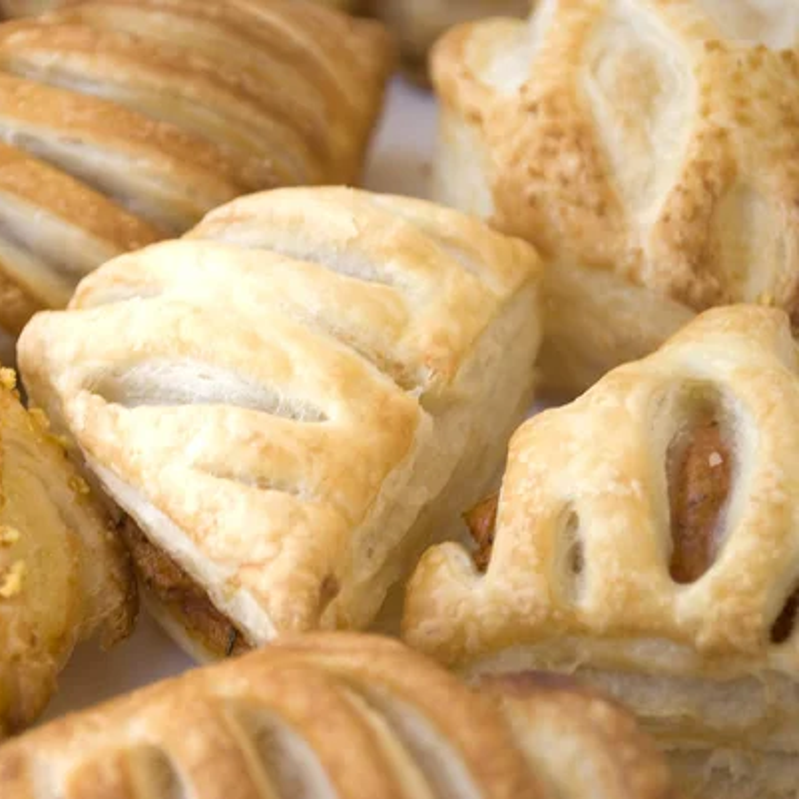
Before I do anything, I need to know how wide the baked pastry at [293, 401] is. Give it in mm. A rough figure will do.

About 62 millimetres.

Where along the depth axis is the baked pastry at [293, 401], counting from the camera? Give it in mm. A rough figure will do.

Approximately 248 millimetres.

